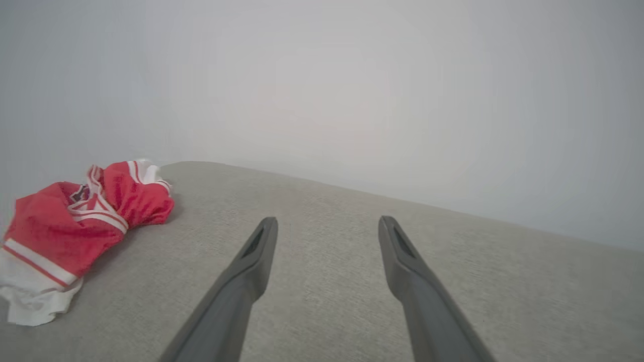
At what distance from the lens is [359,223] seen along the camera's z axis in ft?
1.033

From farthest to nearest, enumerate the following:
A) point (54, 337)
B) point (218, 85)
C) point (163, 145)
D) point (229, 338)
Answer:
point (163, 145), point (218, 85), point (54, 337), point (229, 338)

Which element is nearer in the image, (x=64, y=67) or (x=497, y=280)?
(x=497, y=280)

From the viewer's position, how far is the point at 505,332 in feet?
0.613

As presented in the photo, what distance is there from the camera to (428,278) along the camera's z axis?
0.075m

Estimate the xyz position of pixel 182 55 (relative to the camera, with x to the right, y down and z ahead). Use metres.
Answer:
(-0.335, -0.300, 0.586)

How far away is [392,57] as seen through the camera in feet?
1.361

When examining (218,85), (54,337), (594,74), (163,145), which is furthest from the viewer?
(163,145)

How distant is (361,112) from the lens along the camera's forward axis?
1.571 feet

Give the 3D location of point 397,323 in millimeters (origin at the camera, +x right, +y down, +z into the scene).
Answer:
(62, 117, 199)

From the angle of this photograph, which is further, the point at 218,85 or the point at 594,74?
the point at 218,85

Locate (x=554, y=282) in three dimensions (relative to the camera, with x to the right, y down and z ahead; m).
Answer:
(0.221, 0.097, 0.225)

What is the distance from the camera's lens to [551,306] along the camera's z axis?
202 mm

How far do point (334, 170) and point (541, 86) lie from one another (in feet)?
1.244

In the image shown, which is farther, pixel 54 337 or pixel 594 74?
pixel 594 74

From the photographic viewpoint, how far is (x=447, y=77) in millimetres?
395

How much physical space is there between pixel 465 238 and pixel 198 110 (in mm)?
668

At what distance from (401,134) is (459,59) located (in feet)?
0.489

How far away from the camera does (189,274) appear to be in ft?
0.848

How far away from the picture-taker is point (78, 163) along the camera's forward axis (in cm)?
74.0

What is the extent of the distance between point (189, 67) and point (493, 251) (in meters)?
0.702

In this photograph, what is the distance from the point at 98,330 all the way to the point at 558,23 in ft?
2.079

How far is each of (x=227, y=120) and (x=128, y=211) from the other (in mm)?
375
